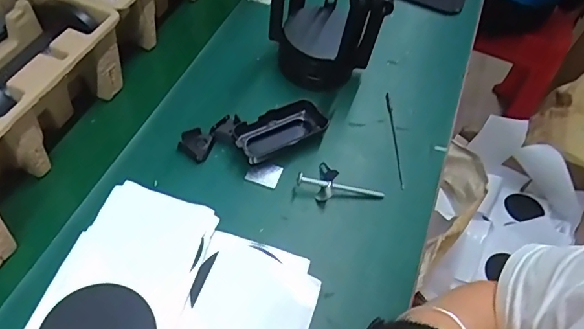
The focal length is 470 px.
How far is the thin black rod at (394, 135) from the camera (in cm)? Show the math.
Edges: (386, 92), (403, 189)
True size: about 12.2 cm
Size in the image = sqrt((403 - 386)^2 + (189 - 92)^2) = 98 px
Distance from the camera = focal length * true size / size in the image = 470 * 12.2 / 98 = 58.5 cm
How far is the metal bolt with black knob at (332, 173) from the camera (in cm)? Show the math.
Edges: (296, 178), (384, 195)
True size: about 10.1 cm
Size in the image = sqrt((384 - 296)^2 + (195 - 178)^2) = 90 px
Distance from the camera = focal length * true size / size in the image = 470 * 10.1 / 90 = 52.7 cm
